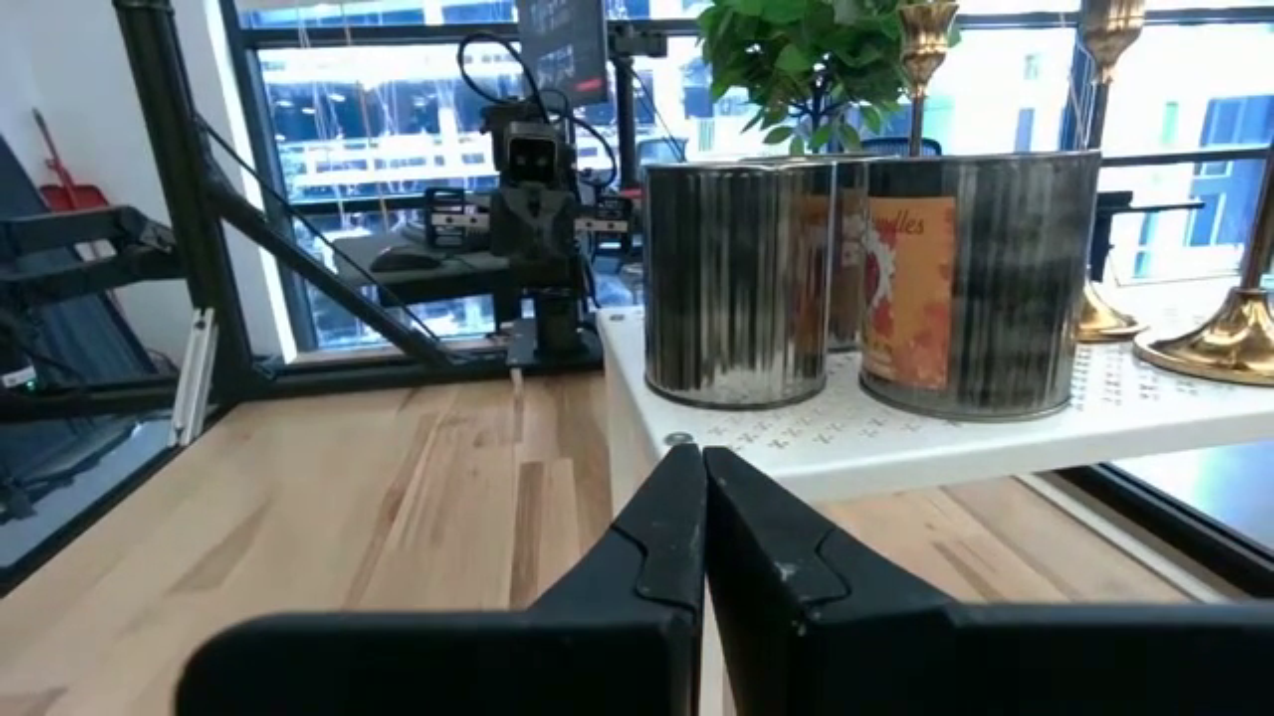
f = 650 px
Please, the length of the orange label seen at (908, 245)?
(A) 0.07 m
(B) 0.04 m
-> A
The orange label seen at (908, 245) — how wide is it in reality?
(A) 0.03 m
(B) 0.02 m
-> A
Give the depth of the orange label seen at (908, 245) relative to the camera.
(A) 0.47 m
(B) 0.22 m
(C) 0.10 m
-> B
